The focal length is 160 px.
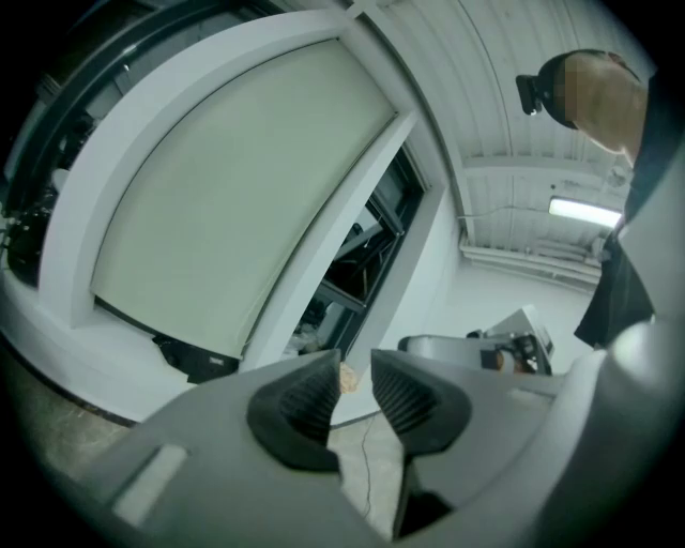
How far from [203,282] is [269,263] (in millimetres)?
278

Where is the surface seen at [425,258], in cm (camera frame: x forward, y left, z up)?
(131.4, -67.4, 11.4)

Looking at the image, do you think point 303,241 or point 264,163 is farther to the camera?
point 303,241

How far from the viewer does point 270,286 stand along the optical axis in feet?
2.26

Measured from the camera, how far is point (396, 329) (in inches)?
48.10

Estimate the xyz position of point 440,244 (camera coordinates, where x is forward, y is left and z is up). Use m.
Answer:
(1.516, -0.956, 0.280)

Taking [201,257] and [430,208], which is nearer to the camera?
[201,257]

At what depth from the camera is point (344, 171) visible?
79.9cm

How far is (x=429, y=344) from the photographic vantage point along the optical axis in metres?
0.11

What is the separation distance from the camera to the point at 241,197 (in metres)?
0.53

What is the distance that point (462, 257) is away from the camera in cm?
233.7

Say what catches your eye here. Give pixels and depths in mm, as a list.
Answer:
- blind (237, 193): 514 mm

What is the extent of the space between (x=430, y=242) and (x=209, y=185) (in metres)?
1.53

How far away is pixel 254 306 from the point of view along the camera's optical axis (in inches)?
25.83

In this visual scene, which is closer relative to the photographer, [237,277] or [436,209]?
[237,277]

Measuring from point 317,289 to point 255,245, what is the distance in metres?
0.49

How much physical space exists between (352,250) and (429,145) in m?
1.27

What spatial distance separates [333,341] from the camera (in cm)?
136.0
